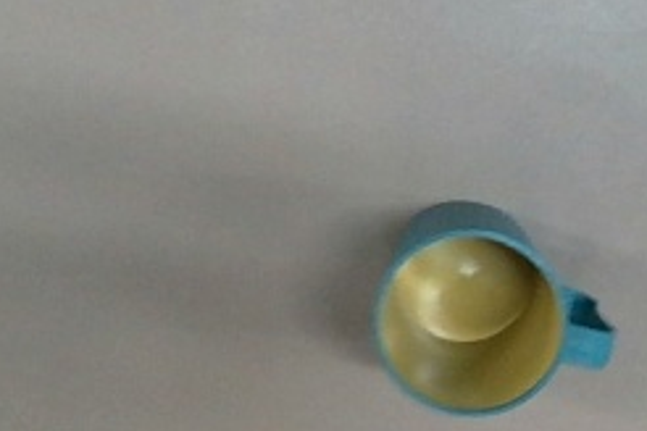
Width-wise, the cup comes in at 9.2 cm.
